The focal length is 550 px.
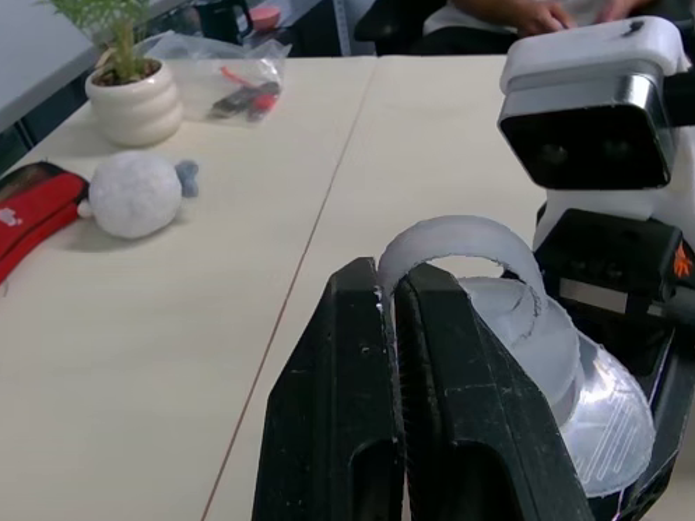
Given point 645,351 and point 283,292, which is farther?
point 283,292

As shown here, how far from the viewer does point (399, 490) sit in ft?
0.209

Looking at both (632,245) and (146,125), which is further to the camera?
(146,125)

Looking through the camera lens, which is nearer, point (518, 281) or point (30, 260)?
point (518, 281)

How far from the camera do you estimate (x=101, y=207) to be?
1.521ft

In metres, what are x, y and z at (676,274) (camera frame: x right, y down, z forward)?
(0.095, 0.004, 0.162)

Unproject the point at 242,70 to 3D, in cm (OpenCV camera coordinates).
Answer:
(-13.7, -24.8, 70.1)

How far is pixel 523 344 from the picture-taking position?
9.5cm

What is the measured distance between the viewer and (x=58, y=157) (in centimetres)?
61.3

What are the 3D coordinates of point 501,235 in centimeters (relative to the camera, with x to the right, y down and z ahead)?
(2.8, -0.5, 10.1)

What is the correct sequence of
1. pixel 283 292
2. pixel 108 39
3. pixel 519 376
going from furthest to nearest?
1. pixel 108 39
2. pixel 283 292
3. pixel 519 376

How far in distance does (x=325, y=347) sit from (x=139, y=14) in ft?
2.014

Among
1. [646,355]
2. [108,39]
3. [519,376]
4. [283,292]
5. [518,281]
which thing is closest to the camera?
[519,376]

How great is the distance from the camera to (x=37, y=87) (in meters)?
0.849

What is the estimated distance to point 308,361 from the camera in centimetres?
7.3

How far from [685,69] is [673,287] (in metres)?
0.060

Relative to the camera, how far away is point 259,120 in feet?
2.110

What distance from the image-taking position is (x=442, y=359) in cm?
7.0

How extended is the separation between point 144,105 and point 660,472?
58.8 cm

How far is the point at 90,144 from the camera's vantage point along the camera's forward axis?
0.630m

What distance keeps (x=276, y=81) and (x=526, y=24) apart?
629 millimetres

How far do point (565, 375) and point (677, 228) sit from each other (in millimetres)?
103

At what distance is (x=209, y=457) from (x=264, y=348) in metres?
0.084
